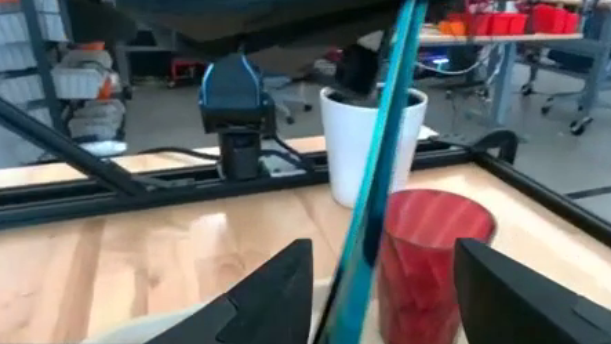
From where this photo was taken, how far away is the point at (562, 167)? The depth is 2575 millimetres.
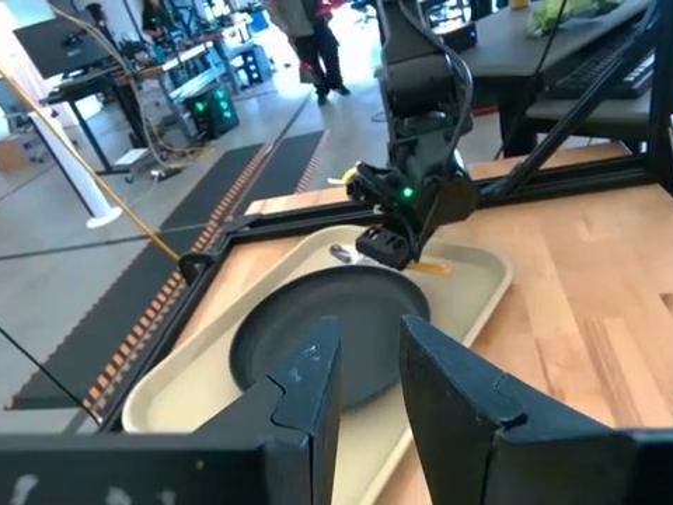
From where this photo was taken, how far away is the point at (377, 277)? The depth is 638 millimetres.
